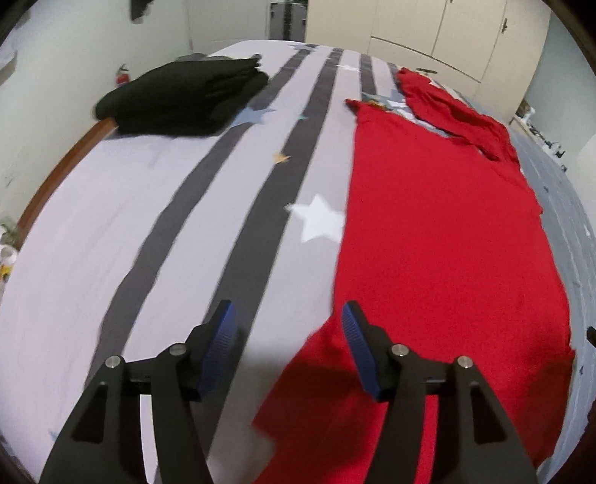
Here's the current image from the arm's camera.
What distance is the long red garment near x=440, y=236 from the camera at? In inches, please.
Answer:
9.2
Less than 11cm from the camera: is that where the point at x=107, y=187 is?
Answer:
no
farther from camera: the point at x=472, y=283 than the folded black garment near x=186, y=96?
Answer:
no
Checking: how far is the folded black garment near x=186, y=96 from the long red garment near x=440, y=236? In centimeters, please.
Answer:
36.6
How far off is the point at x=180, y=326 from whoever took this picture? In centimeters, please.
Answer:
16.5
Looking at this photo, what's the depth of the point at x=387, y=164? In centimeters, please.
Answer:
28.8
